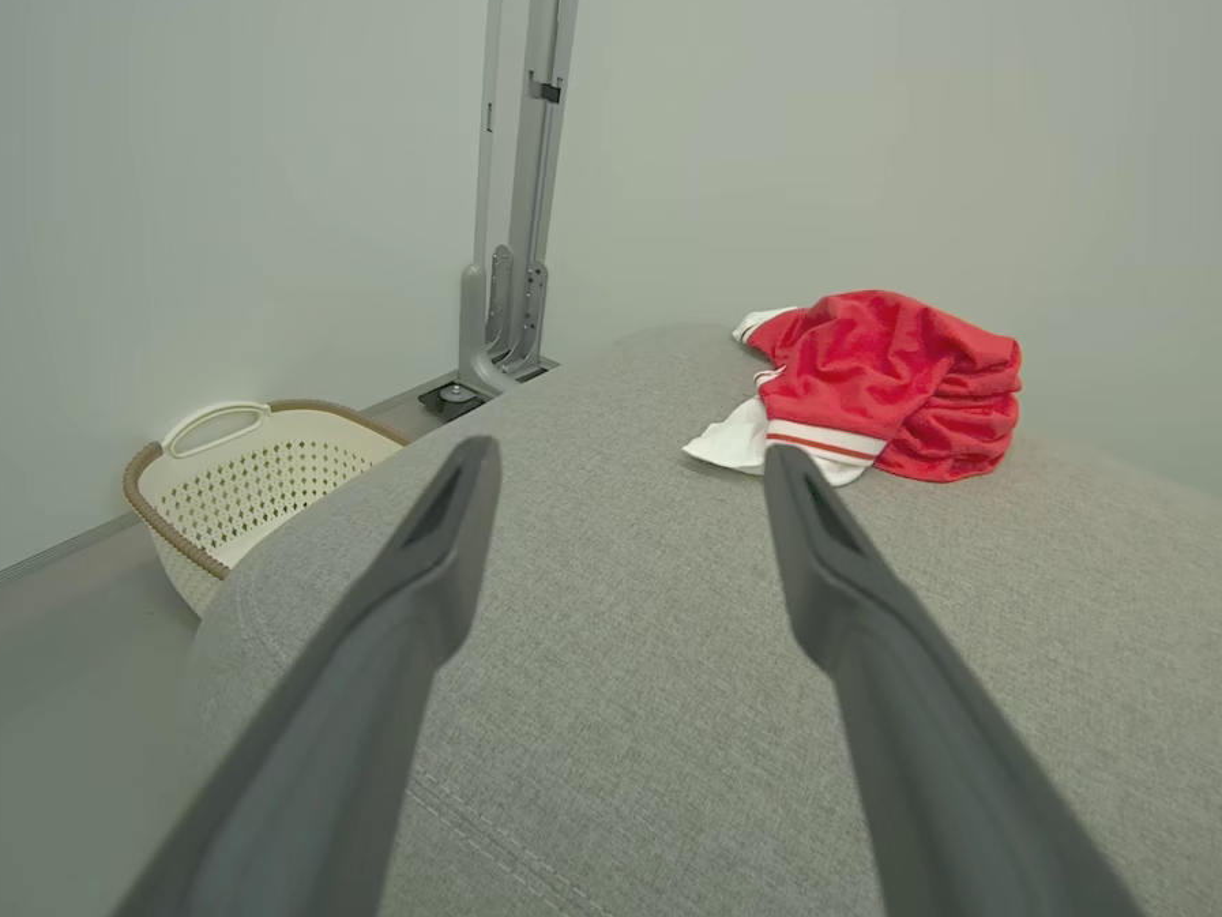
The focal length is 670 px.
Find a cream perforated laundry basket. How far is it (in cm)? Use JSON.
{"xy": [251, 485], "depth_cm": 71.3}
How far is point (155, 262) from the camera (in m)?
0.58
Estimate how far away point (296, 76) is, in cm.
61.5
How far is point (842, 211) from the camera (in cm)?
78.9
